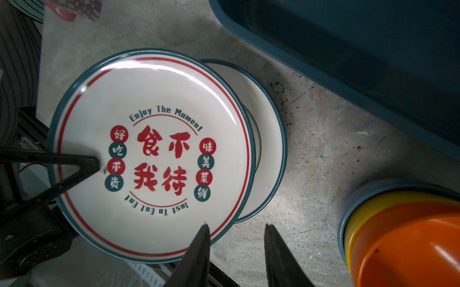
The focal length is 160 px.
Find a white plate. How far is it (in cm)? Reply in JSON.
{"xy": [149, 112], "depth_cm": 17.3}
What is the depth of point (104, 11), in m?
0.269
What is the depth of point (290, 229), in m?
0.227
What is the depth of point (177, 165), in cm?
18.3
